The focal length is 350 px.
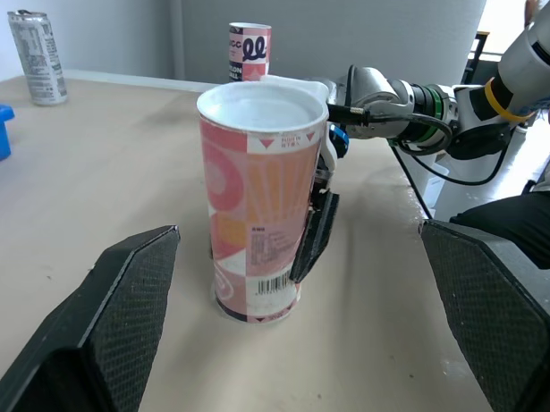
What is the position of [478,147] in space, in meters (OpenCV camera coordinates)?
(0.225, -0.064, 0.382)

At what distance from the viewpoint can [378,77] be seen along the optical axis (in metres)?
0.349

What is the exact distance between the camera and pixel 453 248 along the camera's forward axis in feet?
0.279

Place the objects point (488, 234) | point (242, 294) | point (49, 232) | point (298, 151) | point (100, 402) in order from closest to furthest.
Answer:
point (100, 402)
point (488, 234)
point (298, 151)
point (242, 294)
point (49, 232)

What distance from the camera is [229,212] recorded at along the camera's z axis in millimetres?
195

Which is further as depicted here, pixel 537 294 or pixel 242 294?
pixel 242 294

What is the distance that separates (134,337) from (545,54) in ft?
1.218

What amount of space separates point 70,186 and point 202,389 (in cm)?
28.5

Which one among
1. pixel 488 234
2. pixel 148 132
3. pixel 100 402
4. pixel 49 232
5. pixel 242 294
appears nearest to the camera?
pixel 100 402

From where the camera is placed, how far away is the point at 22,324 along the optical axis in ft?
0.752

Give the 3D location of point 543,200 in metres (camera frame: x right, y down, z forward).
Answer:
(0.681, -0.014, 0.871)

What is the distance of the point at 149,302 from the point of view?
8.0 centimetres

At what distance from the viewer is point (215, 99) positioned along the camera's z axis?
0.626 ft

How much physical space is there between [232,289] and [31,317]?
5.34 inches

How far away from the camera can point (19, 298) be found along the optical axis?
0.247m

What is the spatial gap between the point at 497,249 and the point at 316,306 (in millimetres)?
196

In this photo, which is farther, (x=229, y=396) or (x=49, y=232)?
(x=49, y=232)

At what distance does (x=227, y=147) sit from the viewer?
0.172 meters

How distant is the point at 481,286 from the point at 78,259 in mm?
294

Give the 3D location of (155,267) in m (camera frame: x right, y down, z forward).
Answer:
(-0.029, 0.015, 0.084)

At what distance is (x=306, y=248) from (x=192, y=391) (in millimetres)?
109

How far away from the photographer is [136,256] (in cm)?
7.6

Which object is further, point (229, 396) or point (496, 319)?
point (229, 396)
